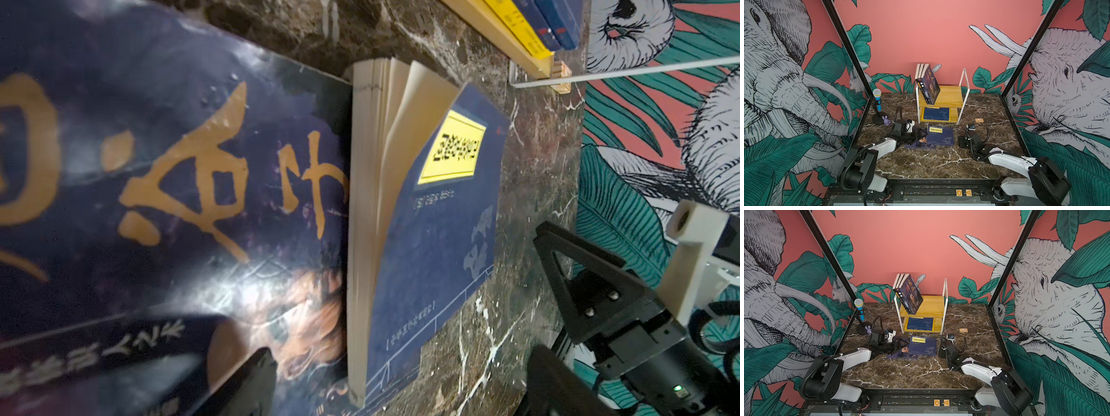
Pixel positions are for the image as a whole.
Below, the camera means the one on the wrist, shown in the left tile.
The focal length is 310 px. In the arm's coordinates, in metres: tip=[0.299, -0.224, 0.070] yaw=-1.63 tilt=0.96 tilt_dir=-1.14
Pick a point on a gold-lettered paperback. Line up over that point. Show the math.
Gold-lettered paperback: pixel (157, 158)
Where the gripper would land: (311, 321)
Error right in the picture ≈ -0.048 m
Error up in the picture ≈ 0.058 m
Picture right, in the arm's axes = (cos(yaw), sin(yaw)) = (cos(-1.63), sin(-1.63)) = (-0.059, -0.998)
Picture up, in the arm's axes = (-sin(yaw), cos(yaw)) = (0.998, -0.059)
Move = error right × picture right + error up × picture up = -0.048 × (-0.059, -0.998) + 0.058 × (0.998, -0.059) = (0.061, 0.044) m
Goal = tip + move = (0.299, -0.224) + (0.061, 0.044) = (0.360, -0.180) m
Distance to move = √(0.061² + 0.044²) = 0.075 m
Lined up before moving (within 0.02 m)? 0.075 ≥ 0.02, so no
